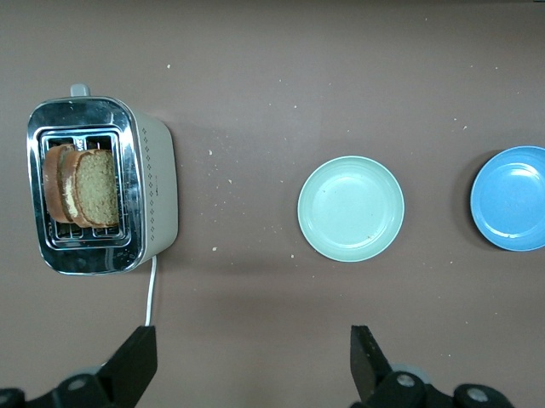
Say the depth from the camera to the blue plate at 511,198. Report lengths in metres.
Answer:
roughly 0.626 m
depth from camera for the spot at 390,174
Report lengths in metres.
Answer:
roughly 0.610 m
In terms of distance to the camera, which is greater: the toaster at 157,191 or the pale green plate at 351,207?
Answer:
the pale green plate
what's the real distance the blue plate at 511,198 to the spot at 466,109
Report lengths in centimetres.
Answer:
roughly 19.2 cm
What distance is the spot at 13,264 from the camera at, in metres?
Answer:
roughly 0.643 m
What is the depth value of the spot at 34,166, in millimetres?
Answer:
roughly 450 mm
